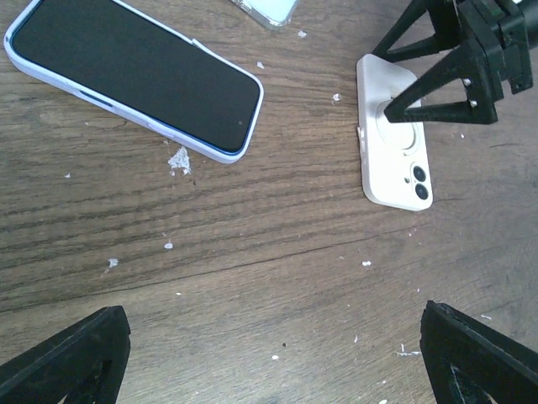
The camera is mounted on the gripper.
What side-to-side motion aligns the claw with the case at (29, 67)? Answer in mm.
140 millimeters left

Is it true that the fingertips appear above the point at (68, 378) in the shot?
Yep

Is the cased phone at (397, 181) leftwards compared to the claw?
Nope

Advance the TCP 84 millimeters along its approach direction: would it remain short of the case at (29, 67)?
Yep

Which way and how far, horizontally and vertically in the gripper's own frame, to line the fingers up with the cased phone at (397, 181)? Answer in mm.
111 millimeters right and 33 millimeters down

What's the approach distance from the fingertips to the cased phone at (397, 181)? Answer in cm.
20.4 centimeters

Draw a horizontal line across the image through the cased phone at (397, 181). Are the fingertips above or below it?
Below

